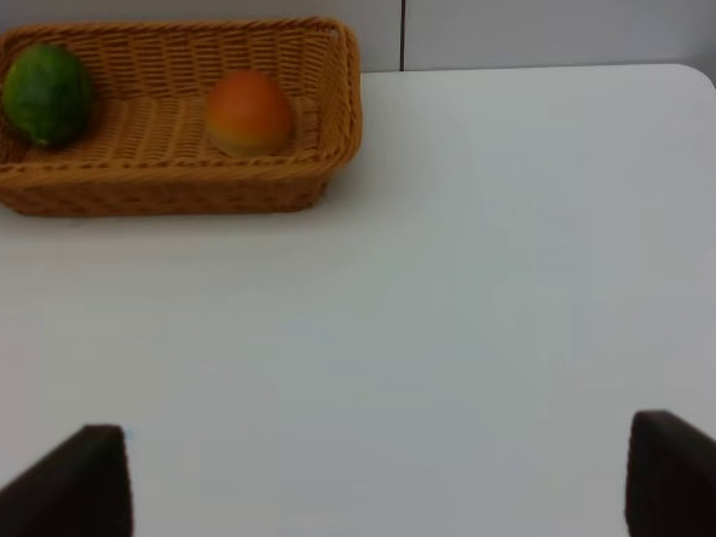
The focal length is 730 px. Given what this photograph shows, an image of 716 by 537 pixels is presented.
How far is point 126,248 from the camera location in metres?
0.52

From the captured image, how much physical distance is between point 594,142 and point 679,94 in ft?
0.35

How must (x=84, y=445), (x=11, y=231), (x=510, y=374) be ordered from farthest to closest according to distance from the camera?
1. (x=11, y=231)
2. (x=510, y=374)
3. (x=84, y=445)

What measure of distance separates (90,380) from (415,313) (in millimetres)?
205

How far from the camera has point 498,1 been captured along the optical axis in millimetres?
625

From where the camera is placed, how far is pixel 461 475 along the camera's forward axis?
0.39 meters

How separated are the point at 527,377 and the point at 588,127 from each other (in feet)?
0.87

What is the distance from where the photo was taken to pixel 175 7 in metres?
0.62

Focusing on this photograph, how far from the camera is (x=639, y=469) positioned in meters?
0.12

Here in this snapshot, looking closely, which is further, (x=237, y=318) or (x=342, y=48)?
(x=342, y=48)

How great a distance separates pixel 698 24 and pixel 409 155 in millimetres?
288

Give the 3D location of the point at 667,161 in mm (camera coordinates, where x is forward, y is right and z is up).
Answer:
(572, 239, 83)

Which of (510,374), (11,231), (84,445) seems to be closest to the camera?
(84,445)

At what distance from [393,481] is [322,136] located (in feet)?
0.97

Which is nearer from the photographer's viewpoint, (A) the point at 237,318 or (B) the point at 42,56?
(A) the point at 237,318

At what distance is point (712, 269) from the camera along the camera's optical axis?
49.2 centimetres

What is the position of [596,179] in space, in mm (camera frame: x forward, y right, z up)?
(561, 182, 68)

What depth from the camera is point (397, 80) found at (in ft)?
2.19

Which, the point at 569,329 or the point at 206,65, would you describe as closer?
the point at 569,329

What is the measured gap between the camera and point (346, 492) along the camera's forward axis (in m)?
0.39

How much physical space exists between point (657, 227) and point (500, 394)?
190 mm

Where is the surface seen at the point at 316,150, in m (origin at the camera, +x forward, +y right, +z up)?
(0.578, -0.033, 0.094)

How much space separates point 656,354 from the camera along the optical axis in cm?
44.4
